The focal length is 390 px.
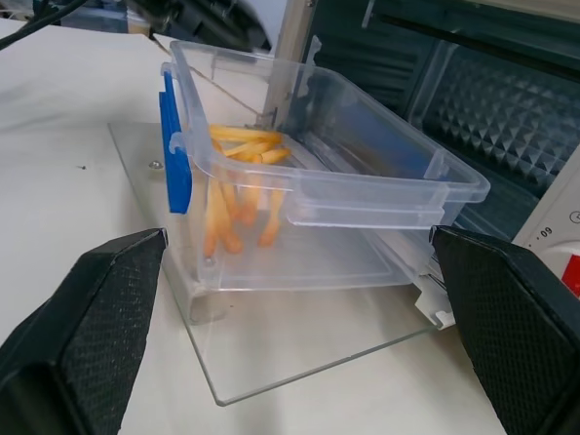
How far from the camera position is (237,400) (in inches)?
6.70

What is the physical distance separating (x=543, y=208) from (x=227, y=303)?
16.8 cm

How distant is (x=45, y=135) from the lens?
1.079 ft

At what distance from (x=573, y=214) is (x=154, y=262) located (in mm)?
178

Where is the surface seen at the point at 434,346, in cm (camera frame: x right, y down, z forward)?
(8.3, 7.5, 22.3)

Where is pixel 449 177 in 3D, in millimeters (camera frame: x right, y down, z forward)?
(89, -23, 215)

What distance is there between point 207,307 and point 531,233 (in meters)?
0.170

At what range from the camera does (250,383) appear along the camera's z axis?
0.178 metres

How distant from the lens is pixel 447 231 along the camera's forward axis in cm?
9.5

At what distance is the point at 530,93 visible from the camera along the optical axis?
329mm

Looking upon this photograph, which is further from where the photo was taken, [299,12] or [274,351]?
[299,12]

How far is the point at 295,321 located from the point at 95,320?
0.536 ft

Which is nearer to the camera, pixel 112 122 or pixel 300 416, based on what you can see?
pixel 300 416

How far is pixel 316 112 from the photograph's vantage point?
14.42 inches

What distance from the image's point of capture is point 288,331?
210 millimetres

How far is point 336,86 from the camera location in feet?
1.111

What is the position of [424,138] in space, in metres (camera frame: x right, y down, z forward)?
(0.083, -0.048, 0.238)

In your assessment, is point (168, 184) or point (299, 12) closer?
point (168, 184)

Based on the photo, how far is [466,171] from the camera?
20.7 centimetres

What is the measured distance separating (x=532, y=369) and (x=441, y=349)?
0.566 feet

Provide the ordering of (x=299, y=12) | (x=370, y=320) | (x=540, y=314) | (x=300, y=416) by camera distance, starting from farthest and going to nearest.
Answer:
(x=299, y=12)
(x=370, y=320)
(x=300, y=416)
(x=540, y=314)

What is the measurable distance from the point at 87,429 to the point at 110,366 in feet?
0.034

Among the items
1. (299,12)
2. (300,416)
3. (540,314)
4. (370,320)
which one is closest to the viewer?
(540,314)
